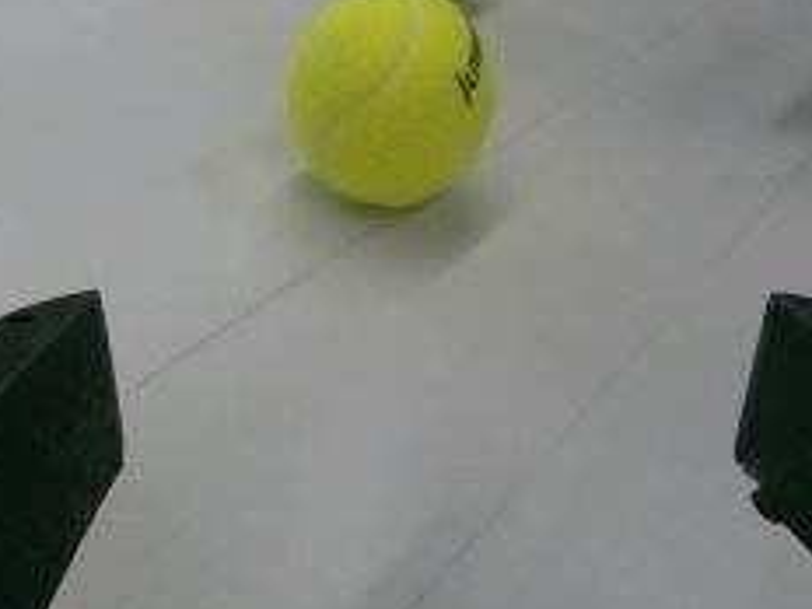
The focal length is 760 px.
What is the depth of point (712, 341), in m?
0.227
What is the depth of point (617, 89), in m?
0.334
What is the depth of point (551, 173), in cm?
28.3
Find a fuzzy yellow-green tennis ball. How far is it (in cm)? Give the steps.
Position in the image: (390, 64)
Endpoints: (288, 94), (495, 94)
Size in the image = 495 − 288 = 207 px
Physical size ≈ 6.2 cm
Depth = focal length × physical size ÷ size in the image = 760 × 6.2 ÷ 207 = 22.8 cm
